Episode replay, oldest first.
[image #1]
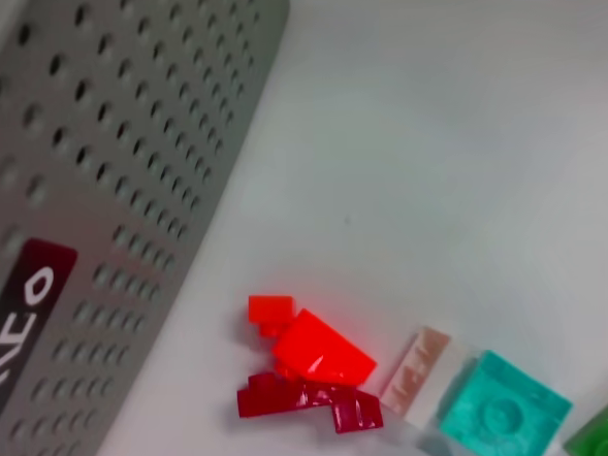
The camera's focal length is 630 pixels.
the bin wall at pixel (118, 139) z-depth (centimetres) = 14
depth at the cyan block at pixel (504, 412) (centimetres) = 21
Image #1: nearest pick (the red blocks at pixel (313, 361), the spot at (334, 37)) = red blocks at pixel (313, 361)
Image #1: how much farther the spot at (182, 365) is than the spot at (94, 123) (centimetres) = 10
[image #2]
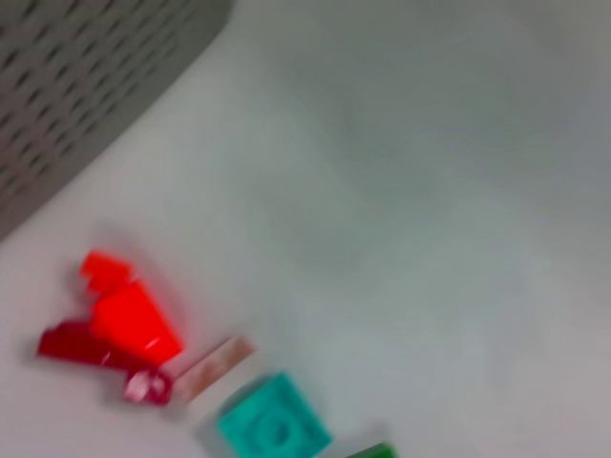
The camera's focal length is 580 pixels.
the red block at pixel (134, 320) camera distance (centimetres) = 21
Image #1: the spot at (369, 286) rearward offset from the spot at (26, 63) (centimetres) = 13
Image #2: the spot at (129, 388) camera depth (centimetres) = 21
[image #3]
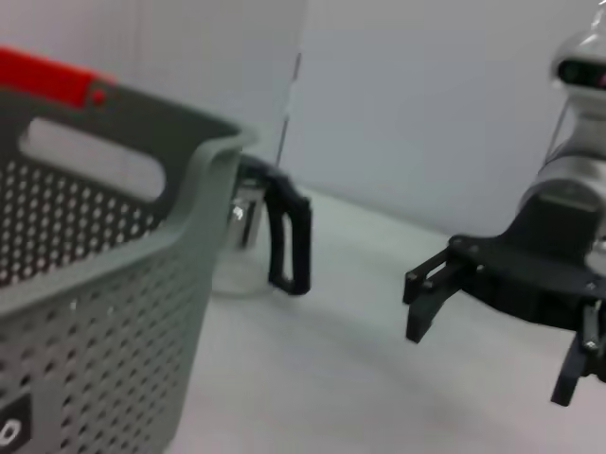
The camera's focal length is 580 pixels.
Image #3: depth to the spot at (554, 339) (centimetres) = 61
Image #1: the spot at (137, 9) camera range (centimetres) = 13
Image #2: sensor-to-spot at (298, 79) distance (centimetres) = 26
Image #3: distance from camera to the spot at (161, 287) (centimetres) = 26
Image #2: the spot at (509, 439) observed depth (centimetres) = 24
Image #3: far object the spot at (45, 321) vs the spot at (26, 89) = spot at (26, 89)
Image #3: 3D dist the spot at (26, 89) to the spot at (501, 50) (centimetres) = 64
